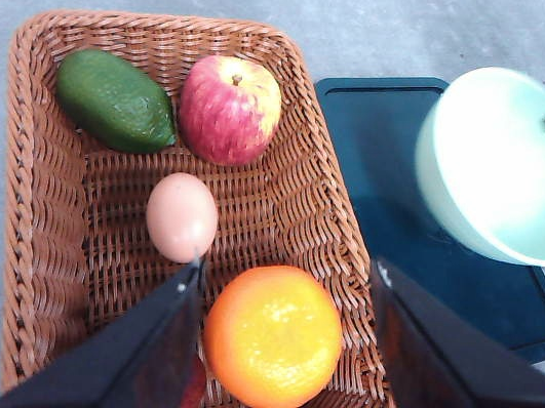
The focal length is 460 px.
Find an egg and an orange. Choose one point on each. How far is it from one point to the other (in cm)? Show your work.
Egg: at (182, 210), depth ≈ 28.6 cm
Orange: at (273, 335), depth ≈ 24.6 cm
Gap in the image plane ≈ 8.4 cm
Depth gap = 28.6 − 24.6 = 4.0 cm
Distance = √(gap in the image plane² + depth gap²) = √(8.4² + 4.0²) = 9.3 cm
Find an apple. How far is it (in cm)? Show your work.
Location: (230, 108)
Opposite edges: (216, 163), (241, 60)
Span in the image = √((241 − 216)² + (163 − 60)²) = 106 px
Real span ≈ 7.5 cm
Depth = focal length × real span ÷ span in the image = 460 × 7.5 ÷ 106 = 32.5 cm
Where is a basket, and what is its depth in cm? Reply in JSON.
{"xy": [81, 258], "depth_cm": 28.7}
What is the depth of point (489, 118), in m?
0.361
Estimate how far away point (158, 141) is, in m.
0.316
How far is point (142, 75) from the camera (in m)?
0.311
